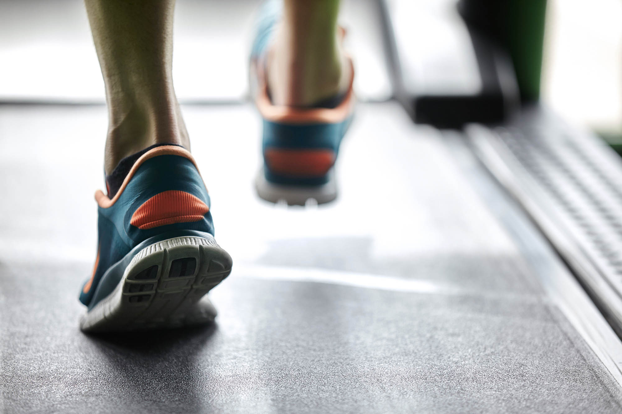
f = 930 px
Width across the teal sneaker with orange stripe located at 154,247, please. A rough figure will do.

I'd estimate 10 centimetres.

